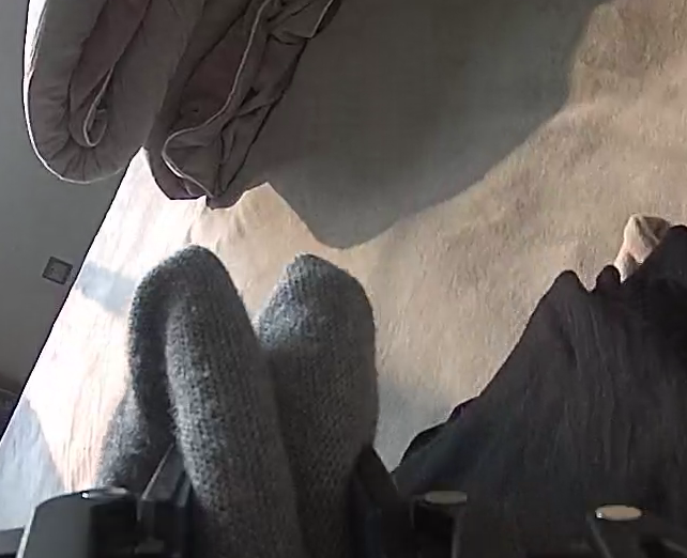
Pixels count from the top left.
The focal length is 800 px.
[INFO] pixel (380,290) camera depth: 50.7 centimetres
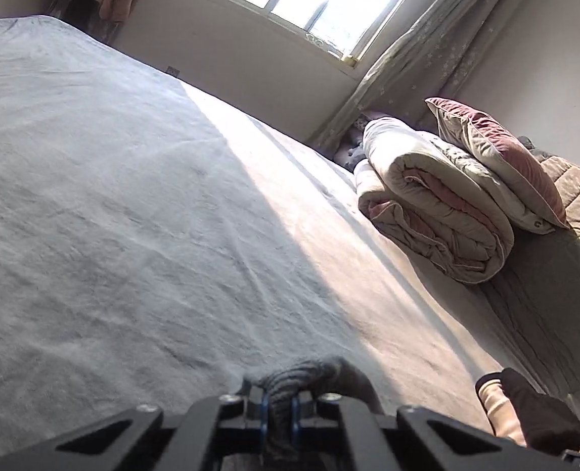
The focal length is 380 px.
[INFO] the pillow at pixel (495,158) camera depth: 95.3 centimetres
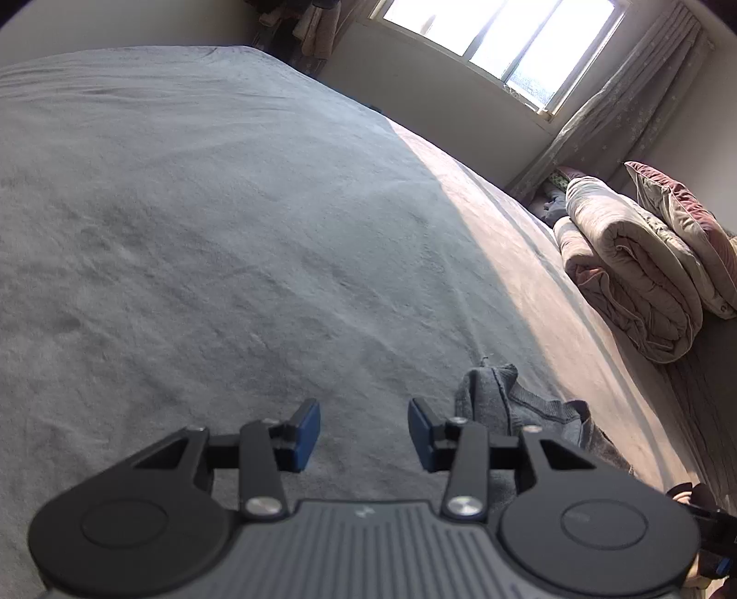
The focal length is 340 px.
[INFO] the grey bed sheet at pixel (207,231) camera depth: 24.2 centimetres
